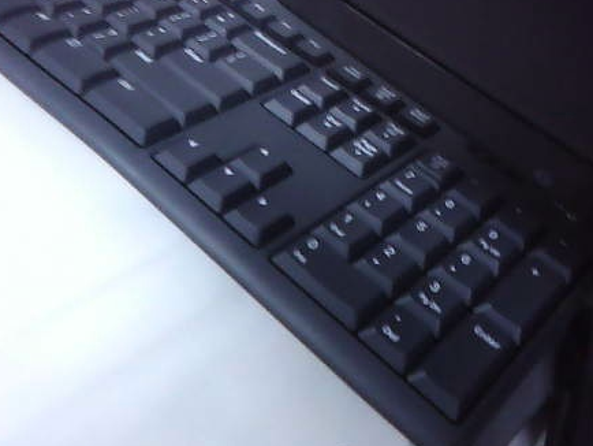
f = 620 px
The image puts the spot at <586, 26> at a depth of 0.14 meters.
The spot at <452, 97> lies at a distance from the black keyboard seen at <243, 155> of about 0.09 meters.
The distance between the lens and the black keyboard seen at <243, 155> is 0.24 meters.
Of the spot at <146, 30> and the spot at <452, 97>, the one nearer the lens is the spot at <452, 97>.
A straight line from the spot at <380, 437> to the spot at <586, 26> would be 0.13 meters long.
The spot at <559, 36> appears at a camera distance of 0.15 meters.
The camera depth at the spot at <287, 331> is 0.22 meters.
